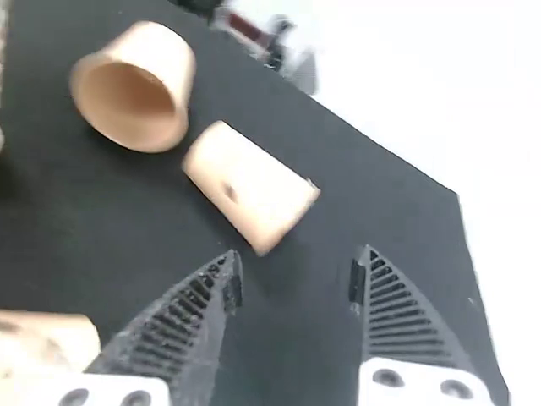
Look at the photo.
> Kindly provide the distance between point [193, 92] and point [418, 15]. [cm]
66.5cm
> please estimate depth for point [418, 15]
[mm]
830mm
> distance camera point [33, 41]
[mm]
301mm
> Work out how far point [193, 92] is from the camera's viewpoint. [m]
0.387m
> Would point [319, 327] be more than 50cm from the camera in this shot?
no
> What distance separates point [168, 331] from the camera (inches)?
3.7in
